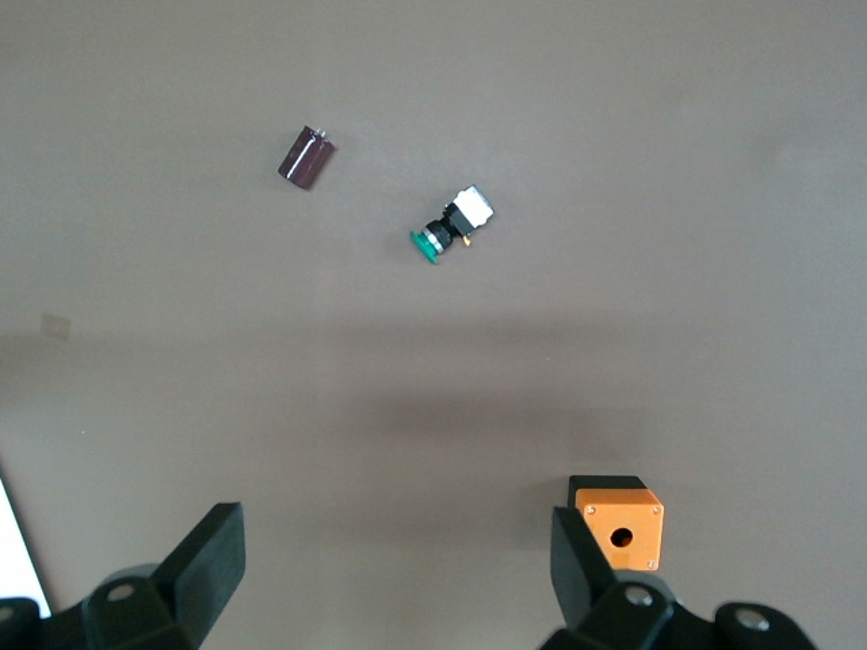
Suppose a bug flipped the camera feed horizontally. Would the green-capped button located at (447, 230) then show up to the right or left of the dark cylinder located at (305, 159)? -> left
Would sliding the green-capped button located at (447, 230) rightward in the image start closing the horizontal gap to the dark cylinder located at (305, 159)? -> no
